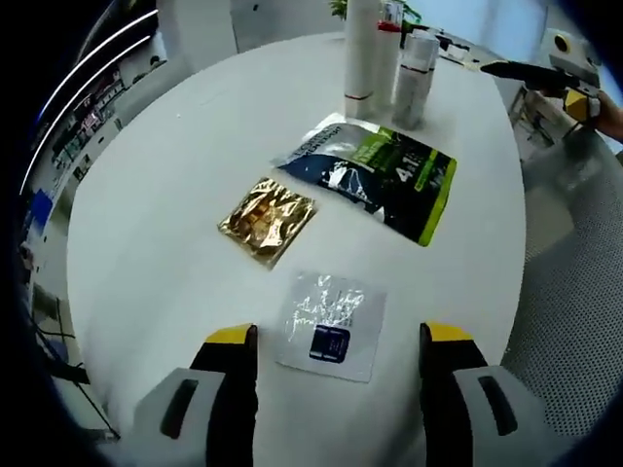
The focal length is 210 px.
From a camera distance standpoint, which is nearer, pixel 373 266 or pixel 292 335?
pixel 292 335

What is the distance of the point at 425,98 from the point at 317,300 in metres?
0.254

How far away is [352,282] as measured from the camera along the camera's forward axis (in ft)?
0.440

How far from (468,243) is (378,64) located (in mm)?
226

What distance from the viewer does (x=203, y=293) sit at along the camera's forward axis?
0.130m

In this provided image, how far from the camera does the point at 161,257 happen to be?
0.143 metres

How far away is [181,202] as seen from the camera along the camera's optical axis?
0.560 ft

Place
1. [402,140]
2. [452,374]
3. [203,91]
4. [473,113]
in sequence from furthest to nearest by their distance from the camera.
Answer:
[203,91] > [473,113] > [402,140] > [452,374]

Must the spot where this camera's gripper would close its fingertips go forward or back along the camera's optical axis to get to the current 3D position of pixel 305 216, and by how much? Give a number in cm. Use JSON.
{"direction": "forward", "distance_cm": 3.3}

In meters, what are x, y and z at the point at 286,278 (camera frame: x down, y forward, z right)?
(0.027, 0.136, -0.031)

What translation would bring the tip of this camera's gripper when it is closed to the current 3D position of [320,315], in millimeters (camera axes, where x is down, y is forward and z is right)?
(-2, 0, -4)

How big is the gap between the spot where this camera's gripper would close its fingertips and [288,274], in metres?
0.040

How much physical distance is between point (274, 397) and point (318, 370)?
3.7cm

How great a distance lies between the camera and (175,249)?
147 millimetres

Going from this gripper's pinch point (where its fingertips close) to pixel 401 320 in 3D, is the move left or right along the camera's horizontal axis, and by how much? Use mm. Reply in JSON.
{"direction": "right", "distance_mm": 48}

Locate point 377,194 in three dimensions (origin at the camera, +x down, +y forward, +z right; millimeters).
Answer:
(-37, 163, 37)

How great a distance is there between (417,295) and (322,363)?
0.076 m

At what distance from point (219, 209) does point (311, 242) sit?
0.303 feet

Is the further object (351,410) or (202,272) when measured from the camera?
(202,272)

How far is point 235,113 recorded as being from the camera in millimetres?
250

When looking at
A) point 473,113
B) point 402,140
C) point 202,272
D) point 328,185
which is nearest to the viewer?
point 202,272

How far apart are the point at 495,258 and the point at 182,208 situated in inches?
11.84

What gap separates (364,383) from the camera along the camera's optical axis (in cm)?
10.4

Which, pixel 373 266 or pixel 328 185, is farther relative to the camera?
pixel 328 185

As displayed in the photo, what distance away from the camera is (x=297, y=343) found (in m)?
0.116

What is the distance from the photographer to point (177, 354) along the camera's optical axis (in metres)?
0.106

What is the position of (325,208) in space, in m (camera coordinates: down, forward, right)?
(-0.024, 0.161, -0.005)
